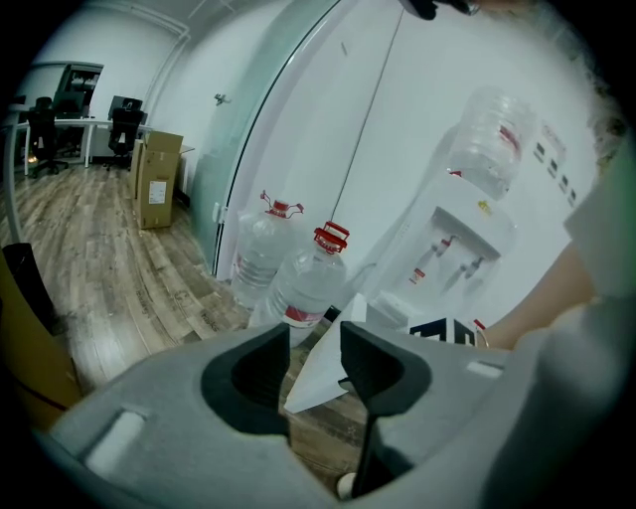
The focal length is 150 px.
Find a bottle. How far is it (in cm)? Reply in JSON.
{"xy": [308, 281], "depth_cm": 47.2}
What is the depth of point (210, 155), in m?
0.83
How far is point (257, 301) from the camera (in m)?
0.64
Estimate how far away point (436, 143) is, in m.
0.46
